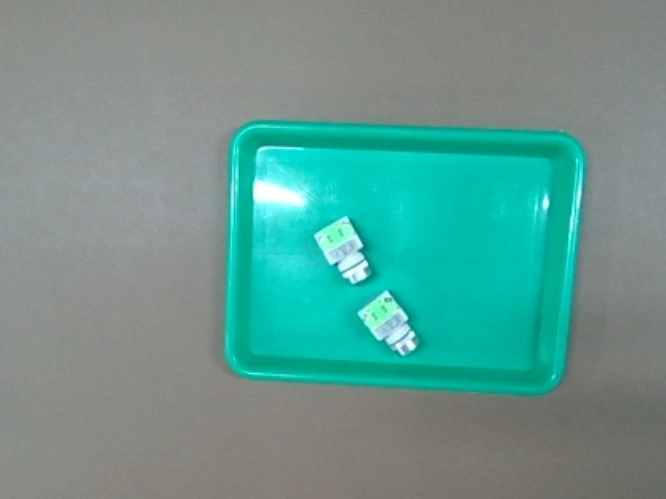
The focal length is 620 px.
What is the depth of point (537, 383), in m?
0.620
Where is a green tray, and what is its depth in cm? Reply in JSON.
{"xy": [465, 215], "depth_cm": 61.6}
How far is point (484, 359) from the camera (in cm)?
63.8
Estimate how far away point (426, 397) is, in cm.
64.7
